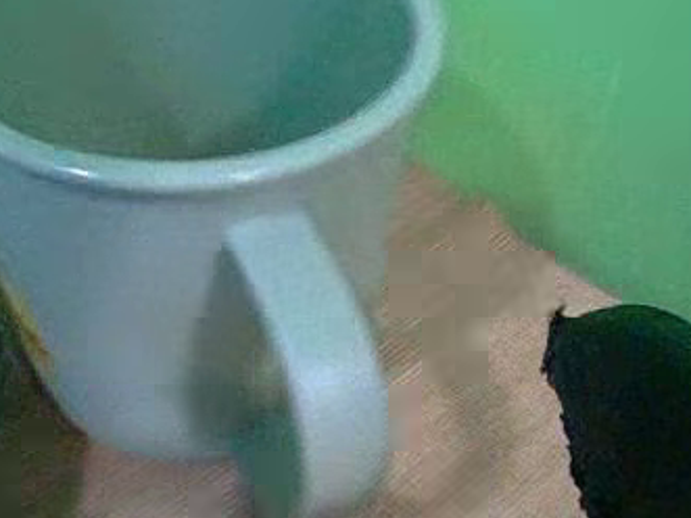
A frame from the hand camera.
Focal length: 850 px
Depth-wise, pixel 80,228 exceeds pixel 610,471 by 2.5cm.
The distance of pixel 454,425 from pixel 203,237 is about 8.7cm.
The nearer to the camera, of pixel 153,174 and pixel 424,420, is pixel 153,174.
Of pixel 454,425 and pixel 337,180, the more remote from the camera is pixel 454,425.
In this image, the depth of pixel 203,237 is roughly 11.8cm.
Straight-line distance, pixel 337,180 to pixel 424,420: 7.7cm.
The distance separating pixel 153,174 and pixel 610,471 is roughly 6.5cm.
